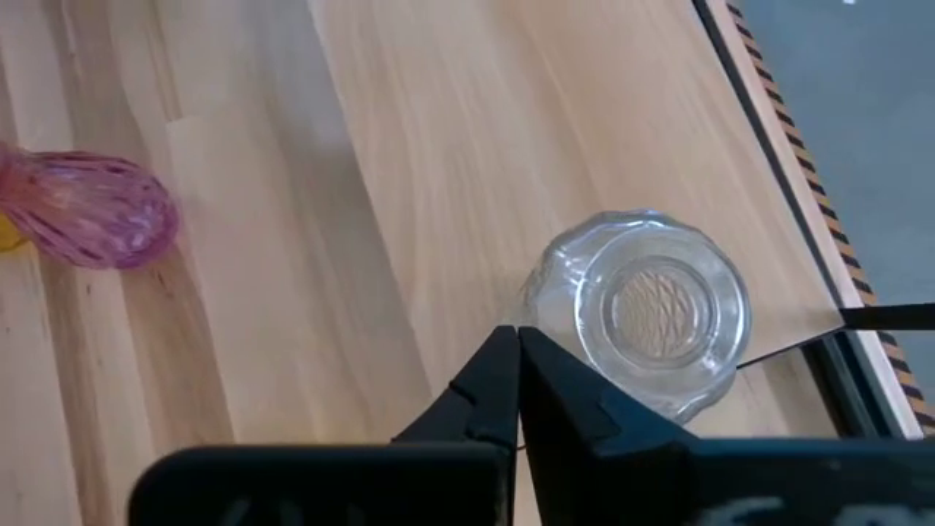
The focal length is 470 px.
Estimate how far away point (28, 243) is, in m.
0.28
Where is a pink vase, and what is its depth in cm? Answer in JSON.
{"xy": [85, 203], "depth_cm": 22.0}
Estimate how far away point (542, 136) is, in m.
0.24
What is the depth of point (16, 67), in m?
0.30
